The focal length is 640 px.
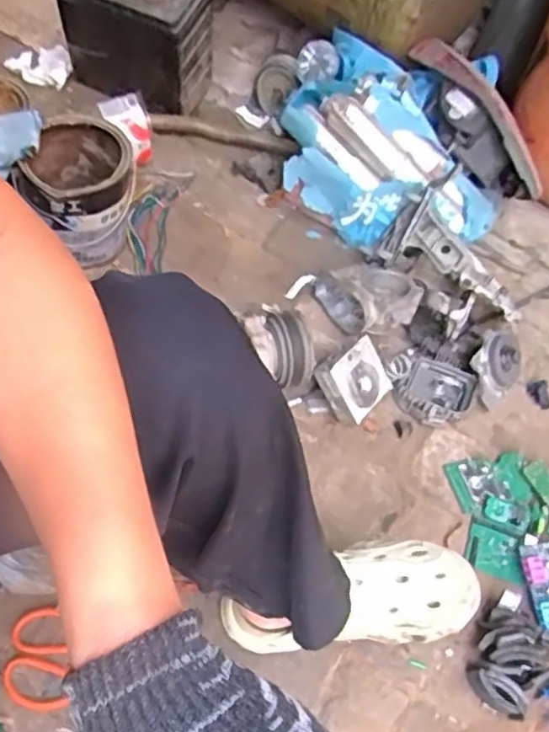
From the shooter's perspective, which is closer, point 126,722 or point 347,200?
point 126,722

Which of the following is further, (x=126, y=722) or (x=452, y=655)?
(x=452, y=655)

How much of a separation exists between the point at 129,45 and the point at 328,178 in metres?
0.471

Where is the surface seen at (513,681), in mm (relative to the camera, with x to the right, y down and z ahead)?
(254, 348, 710)

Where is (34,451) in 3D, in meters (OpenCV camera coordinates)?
(-0.099, 0.036, 0.245)

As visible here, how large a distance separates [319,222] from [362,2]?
324mm

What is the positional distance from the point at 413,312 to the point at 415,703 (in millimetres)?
517

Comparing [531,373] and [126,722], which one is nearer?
[126,722]

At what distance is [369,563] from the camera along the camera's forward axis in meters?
0.675

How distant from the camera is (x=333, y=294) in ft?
3.277

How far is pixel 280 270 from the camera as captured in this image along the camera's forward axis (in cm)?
106.0

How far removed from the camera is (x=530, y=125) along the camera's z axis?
1122 mm

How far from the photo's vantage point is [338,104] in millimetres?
1050

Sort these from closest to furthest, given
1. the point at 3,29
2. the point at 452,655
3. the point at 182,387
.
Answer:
the point at 182,387 → the point at 452,655 → the point at 3,29

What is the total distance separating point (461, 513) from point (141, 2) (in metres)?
0.871

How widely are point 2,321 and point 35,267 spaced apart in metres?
0.032

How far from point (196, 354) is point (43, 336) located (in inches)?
3.96

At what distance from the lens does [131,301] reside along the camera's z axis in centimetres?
35.5

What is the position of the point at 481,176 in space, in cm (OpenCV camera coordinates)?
(29.6, -27.3, 109.5)

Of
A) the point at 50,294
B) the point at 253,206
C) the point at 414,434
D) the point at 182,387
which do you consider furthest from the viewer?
the point at 253,206

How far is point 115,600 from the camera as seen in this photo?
0.211 meters

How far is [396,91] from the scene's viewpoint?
41.89 inches

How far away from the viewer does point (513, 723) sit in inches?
28.25
